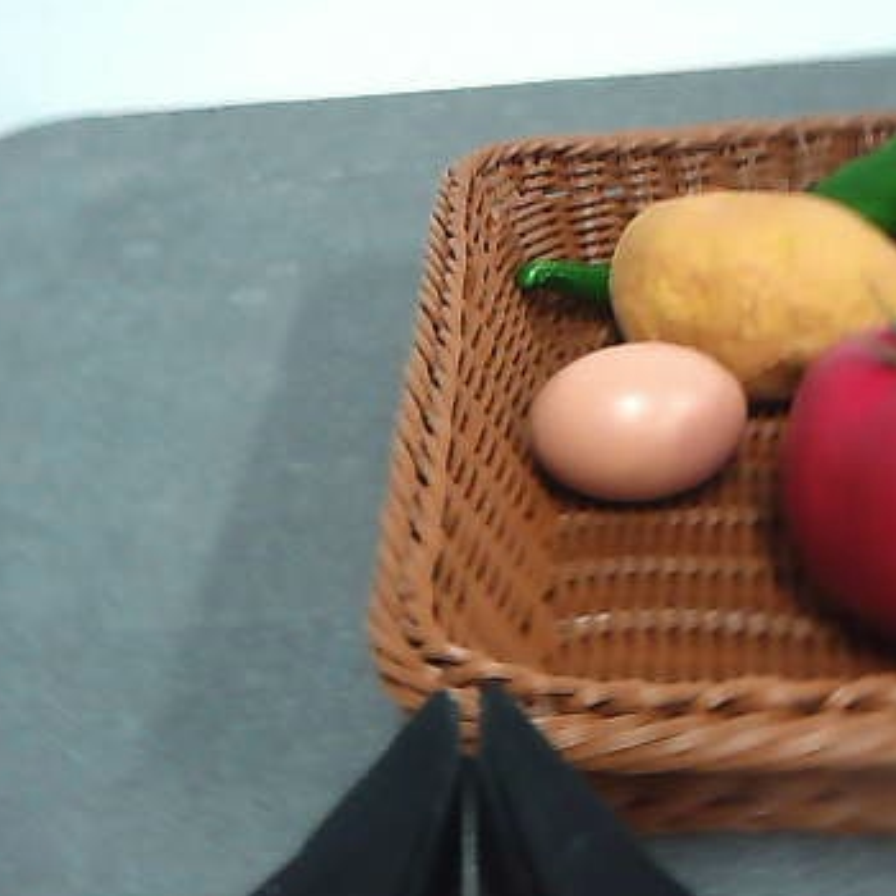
After rotating the image 180 degrees, would the yellow-orange fruit at 769,285 be shown higher than the pale egg at 636,421?
no
If the image were mistakenly rotated 180 degrees, which side of centre would the pale egg at 636,421 land on, left or right?
left
In the camera image, does the yellow-orange fruit at 769,285 fail to be on the gripper's left?
yes
With pixel rows counted downward from the top edge, which has the larger row number, the yellow-orange fruit at 769,285 or the pale egg at 636,421?
the pale egg
